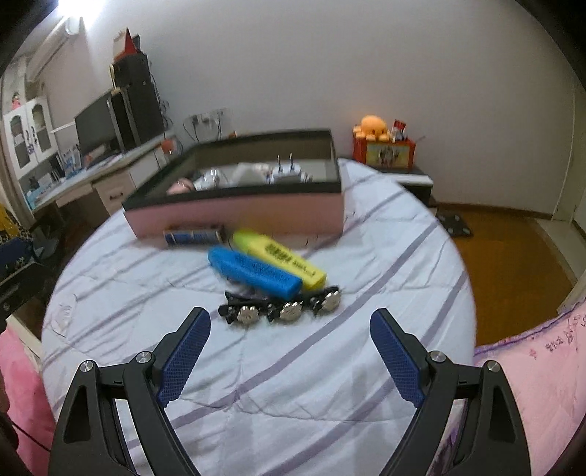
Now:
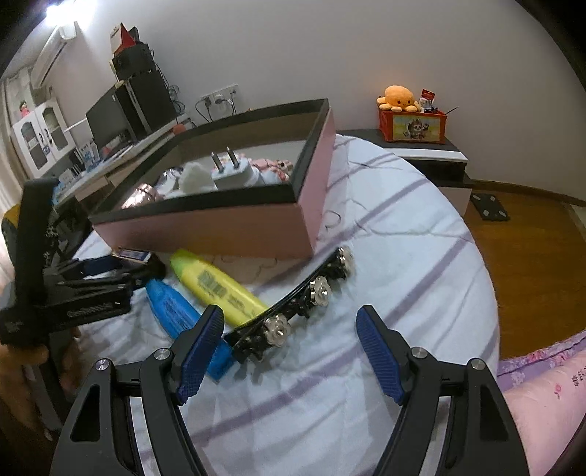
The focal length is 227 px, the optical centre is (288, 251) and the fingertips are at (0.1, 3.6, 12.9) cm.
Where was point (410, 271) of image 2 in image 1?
[402, 239]
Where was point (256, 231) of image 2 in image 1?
[307, 213]
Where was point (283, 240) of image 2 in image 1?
[325, 219]
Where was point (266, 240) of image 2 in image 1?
[312, 220]
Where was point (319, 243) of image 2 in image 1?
[345, 225]
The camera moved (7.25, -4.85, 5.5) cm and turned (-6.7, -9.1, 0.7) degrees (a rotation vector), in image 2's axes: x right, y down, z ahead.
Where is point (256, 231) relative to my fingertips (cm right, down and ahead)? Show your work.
Match in image 1: (307, 213)
Lens distortion: small
Without the rotation = (307, 213) rotated by (6.7, 9.1, -0.7) degrees = (345, 183)
Disparity in x = 345 - 256 = 89 px
Pixels from centre = 345 - 288 = 57 px
Depth = (focal length * move right - pixels from centre * move ahead) / disparity = (227 * 7.25 - 57 * 5.5) / 89 = (1645.75 - 313.5) / 89 = 1332.25 / 89 = 15.0 cm
Right of the camera = (x - centre x) * depth / focal length = (256 - 288) * 15.0 / 227 = -2.1 cm
Down from the camera = (y - centre y) * depth / focal length = (231 - 251) * 15.0 / 227 = -1.3 cm
From the fingertips = (right, down, depth) - fingertips = (-2.1, -1.3, 15.0) - (0.1, 3.6, 12.9) = (-2.2, -4.9, 2.1) cm
Between the fingers? no
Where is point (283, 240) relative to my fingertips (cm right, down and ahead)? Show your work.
Match in image 1: (325, 219)
Lens distortion: small
Without the rotation = (325, 219) rotated by (6.7, 9.1, -0.7) degrees = (364, 189)
Disparity in x = 364 - 283 = 81 px
Pixels from centre = 364 - 288 = 76 px
Depth = (focal length * move right - pixels from centre * move ahead) / disparity = (227 * 7.25 - 76 * 5.5) / 81 = (1645.75 - 418) / 81 = 1227.75 / 81 = 15.2 cm
Right of the camera = (x - centre x) * depth / focal length = (283 - 288) * 15.2 / 227 = -0.3 cm
Down from the camera = (y - centre y) * depth / focal length = (240 - 251) * 15.2 / 227 = -0.7 cm
From the fingertips = (right, down, depth) - fingertips = (-0.3, -0.7, 15.2) - (0.1, 3.6, 12.9) = (-0.4, -4.3, 2.3) cm
Between the fingers? no
